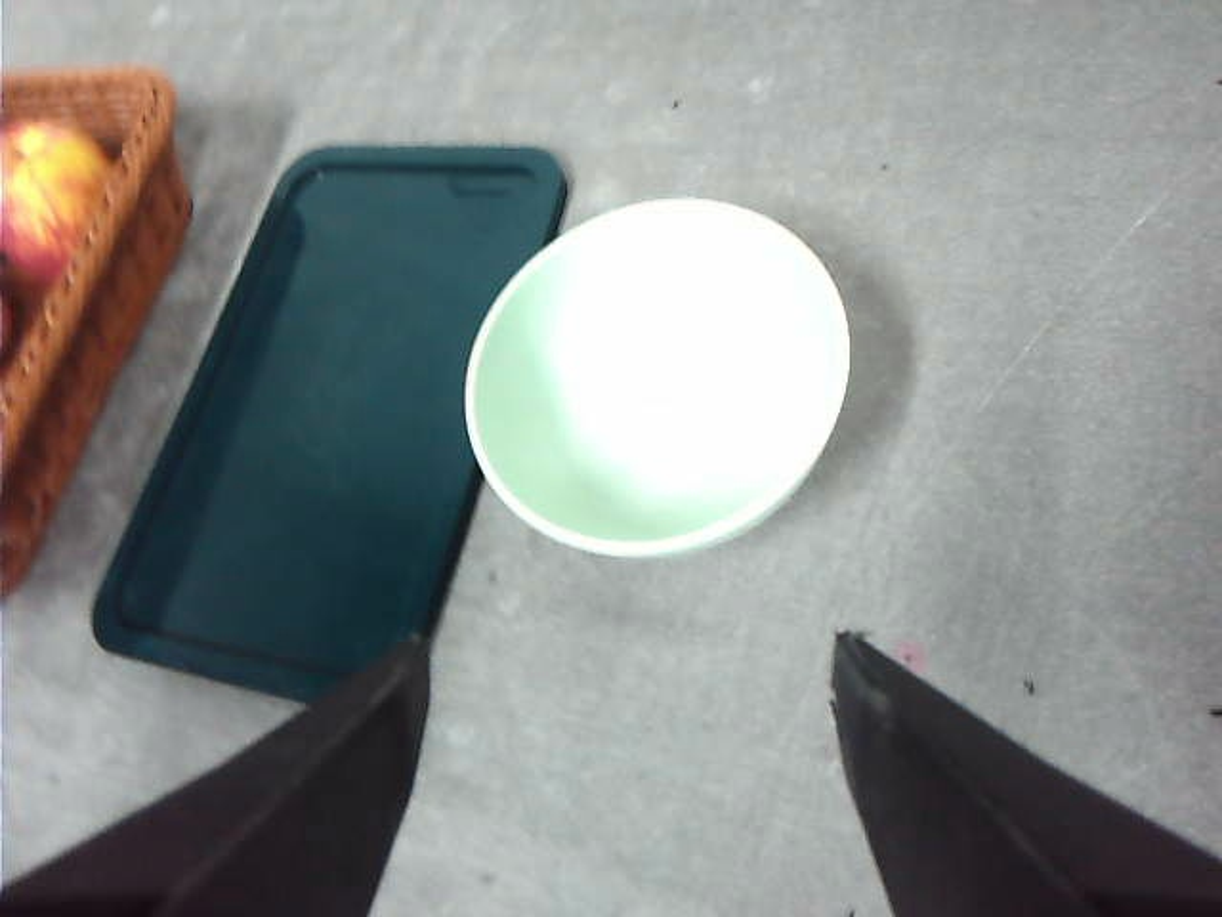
The 3D distance between the dark tray seen at column 314, row 440 and the green bowl seen at column 661, row 377 comes to 15.9 cm.
The distance between the camera and the dark tray comes out to 38.8 cm.
For the green bowl, the width is 13.7 cm.
Measured from the camera, the green bowl is 36.3 cm away.
